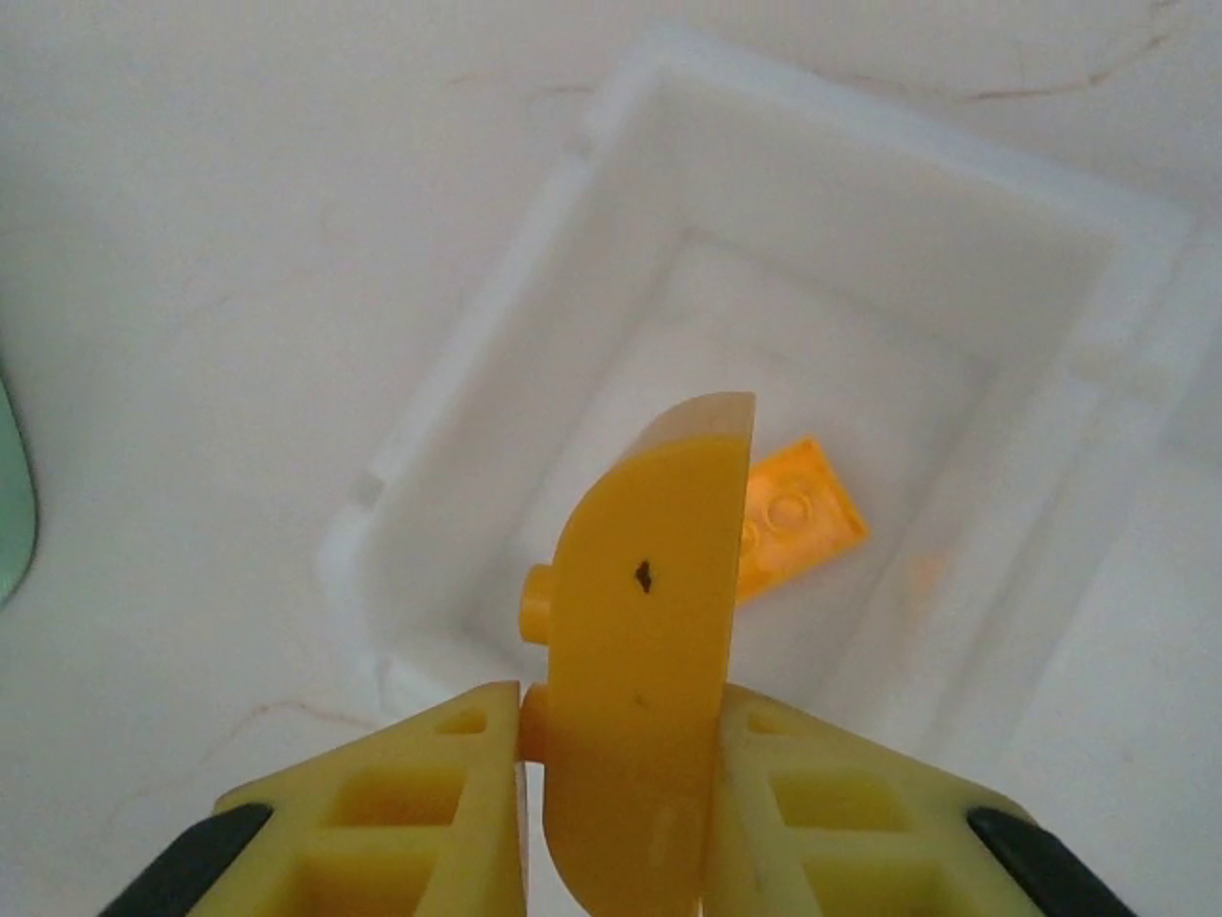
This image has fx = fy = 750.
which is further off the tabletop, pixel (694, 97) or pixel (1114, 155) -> Pixel (694, 97) is higher.
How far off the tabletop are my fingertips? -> The tips are 5 inches up.
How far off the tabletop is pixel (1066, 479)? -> Its height is 3 inches.
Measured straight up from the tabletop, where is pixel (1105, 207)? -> Its height is 3 inches.
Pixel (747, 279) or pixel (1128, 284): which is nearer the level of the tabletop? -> It's pixel (747, 279).
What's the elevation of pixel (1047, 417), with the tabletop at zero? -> Its height is 3 inches.
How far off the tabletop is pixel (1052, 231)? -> It's 3 inches up.
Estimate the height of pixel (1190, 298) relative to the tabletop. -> Its height is 3 inches.
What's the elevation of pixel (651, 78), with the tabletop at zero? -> Its height is 3 inches.
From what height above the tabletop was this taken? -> The camera is at 9 inches.
